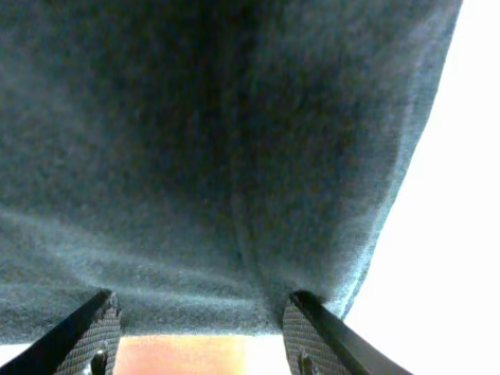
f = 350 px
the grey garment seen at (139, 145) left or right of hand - left
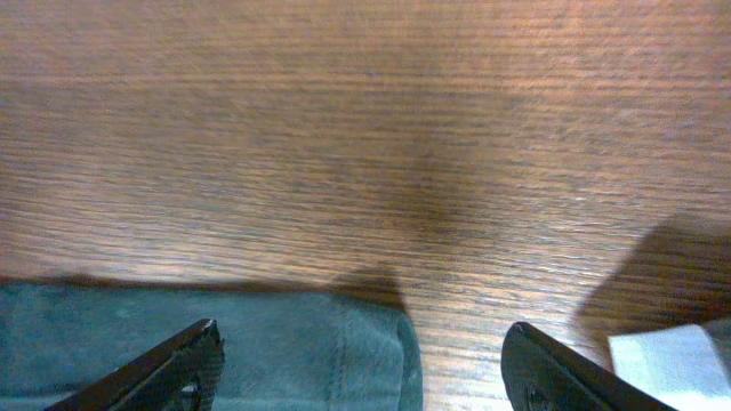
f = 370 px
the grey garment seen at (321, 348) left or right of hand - left
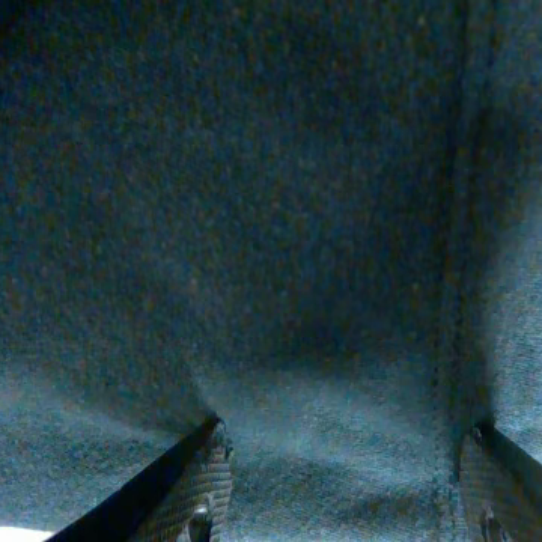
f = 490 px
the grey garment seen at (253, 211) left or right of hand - left
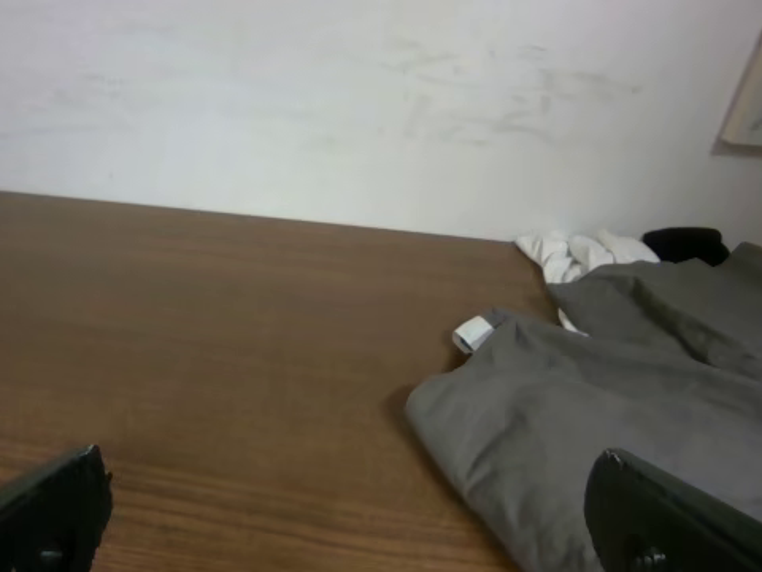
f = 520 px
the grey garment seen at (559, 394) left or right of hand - right
